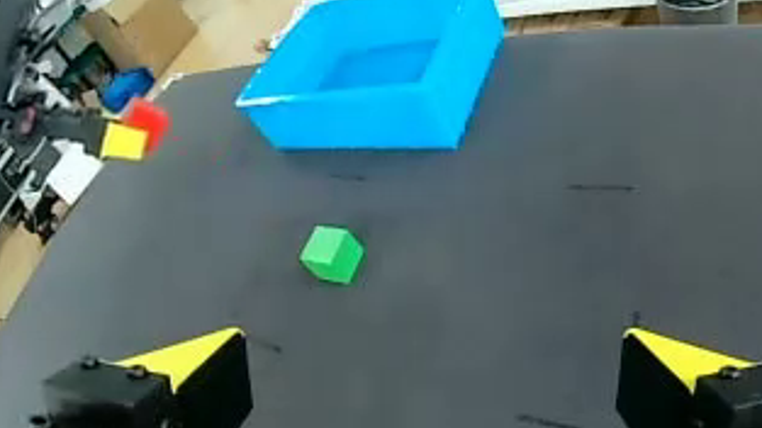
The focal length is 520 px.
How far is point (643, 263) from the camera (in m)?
0.289
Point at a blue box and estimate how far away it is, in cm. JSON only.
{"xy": [381, 69], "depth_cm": 54.3}
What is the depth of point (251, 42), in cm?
267.9
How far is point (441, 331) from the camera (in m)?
0.311
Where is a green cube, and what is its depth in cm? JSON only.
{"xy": [334, 249], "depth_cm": 35.4}
